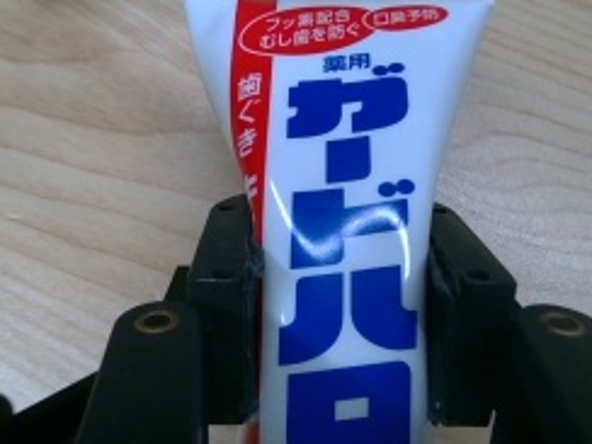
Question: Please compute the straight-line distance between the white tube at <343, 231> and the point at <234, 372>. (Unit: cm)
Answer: 2.7 centimeters.

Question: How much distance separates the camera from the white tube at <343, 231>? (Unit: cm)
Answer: 8.4 centimeters.

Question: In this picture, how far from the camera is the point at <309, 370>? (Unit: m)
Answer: 0.083 meters.

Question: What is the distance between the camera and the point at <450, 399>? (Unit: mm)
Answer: 80 millimeters.

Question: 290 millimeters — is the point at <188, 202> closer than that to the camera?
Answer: Yes.

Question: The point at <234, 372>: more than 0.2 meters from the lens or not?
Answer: No.

